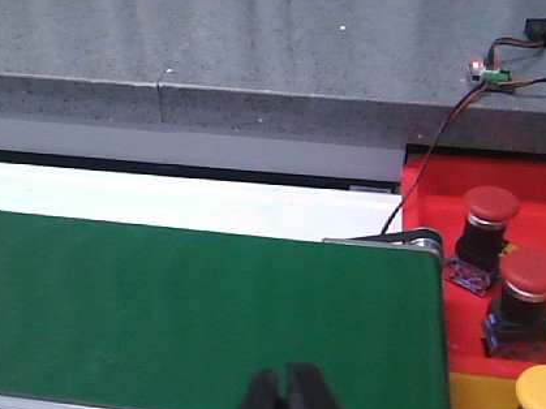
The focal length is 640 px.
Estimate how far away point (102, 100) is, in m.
0.569
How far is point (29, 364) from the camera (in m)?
0.340
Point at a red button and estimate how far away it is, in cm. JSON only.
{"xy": [493, 205], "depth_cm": 44.3}
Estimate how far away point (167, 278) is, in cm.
39.4
